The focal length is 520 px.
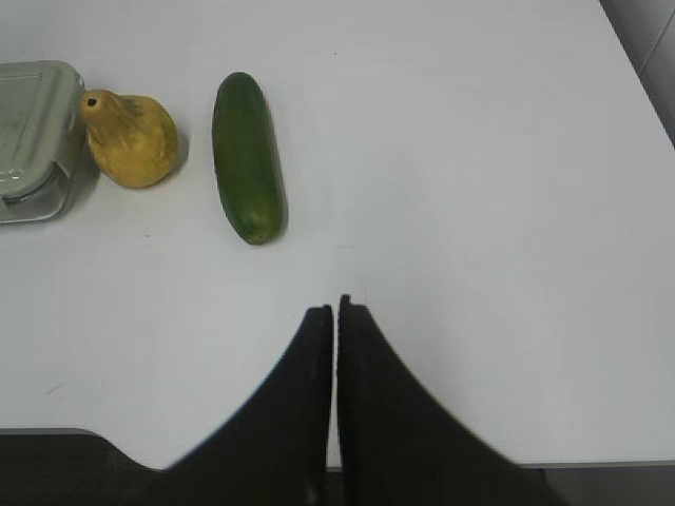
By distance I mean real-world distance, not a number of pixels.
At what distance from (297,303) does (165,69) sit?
28.9 centimetres

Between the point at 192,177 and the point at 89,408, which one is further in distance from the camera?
the point at 192,177

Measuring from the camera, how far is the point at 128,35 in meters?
0.536

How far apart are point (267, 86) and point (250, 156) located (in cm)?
12.8

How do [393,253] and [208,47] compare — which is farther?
[208,47]

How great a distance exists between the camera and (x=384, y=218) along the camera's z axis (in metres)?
0.403

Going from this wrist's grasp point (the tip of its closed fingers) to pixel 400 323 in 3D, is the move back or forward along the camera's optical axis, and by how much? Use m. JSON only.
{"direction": "forward", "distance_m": 0.232}

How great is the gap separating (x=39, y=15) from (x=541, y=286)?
1.873 feet

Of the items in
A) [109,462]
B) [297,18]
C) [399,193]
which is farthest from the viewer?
[297,18]

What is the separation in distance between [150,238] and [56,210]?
0.240 ft

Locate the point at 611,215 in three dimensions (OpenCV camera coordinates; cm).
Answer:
(20.9, -1.4, 40.1)

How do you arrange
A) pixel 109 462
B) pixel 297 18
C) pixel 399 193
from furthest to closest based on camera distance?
pixel 297 18
pixel 399 193
pixel 109 462

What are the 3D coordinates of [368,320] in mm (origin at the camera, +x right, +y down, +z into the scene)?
(6, 18, 109)

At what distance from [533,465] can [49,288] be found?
1.120ft

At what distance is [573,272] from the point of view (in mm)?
373

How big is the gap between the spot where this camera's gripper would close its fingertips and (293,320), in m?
0.240

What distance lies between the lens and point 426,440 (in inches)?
2.72

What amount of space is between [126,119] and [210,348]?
0.573 ft

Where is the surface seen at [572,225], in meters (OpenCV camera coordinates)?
(0.177, -0.007, 0.396)

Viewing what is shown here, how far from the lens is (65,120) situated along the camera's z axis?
391 mm

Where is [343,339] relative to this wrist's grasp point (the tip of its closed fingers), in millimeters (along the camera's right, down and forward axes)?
(2, -5, -20)

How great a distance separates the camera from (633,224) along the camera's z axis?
0.396 m

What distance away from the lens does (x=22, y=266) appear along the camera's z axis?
0.383m

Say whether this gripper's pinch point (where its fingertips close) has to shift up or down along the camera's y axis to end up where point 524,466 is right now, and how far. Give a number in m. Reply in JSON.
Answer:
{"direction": "down", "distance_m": 0.111}

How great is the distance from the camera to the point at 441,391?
1.074 ft

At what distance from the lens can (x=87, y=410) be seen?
12.74 inches

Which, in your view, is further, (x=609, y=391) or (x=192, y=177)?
(x=192, y=177)
